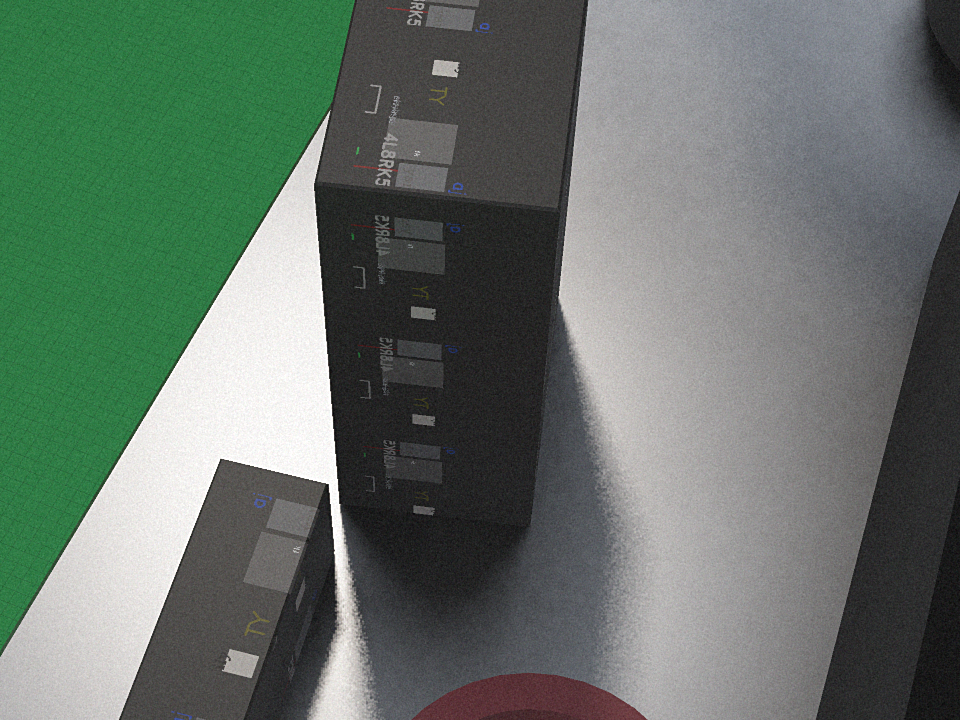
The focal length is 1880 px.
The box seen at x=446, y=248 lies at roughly 0.508 metres from the camera.
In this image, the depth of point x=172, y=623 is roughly 0.558 metres.
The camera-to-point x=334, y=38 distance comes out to 2.020 metres.
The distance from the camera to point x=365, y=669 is 0.602 metres.
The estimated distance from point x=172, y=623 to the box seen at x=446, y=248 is 0.145 metres.
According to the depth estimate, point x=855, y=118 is 0.736 metres from the camera.
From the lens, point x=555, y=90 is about 0.511 metres away.
